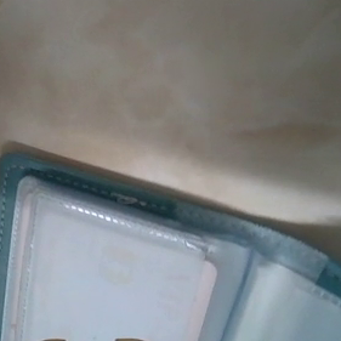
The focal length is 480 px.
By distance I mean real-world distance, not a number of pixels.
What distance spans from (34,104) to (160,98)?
4.0cm

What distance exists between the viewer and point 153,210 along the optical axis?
0.138 meters

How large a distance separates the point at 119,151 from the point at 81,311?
0.165 feet

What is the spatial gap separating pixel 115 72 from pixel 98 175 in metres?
0.031

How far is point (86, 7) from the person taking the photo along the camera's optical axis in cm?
13.0

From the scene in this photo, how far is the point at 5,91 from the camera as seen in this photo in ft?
0.470

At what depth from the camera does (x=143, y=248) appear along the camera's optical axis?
0.433 ft

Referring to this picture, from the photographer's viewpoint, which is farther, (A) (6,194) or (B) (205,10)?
(A) (6,194)

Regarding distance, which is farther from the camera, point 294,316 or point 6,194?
point 6,194

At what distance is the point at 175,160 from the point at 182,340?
0.051 m

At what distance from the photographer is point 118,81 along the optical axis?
0.134 m

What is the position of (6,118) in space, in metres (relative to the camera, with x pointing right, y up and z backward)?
(-0.052, 0.017, -0.146)

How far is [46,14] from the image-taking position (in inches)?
5.24

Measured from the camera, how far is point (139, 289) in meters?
0.136

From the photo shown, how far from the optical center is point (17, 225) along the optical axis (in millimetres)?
145

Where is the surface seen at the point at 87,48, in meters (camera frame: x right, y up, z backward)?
(-0.023, 0.034, -0.133)

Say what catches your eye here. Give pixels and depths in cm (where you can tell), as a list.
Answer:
- pale card (119, 273): 13.6 cm
- clear sleeve (34, 206)
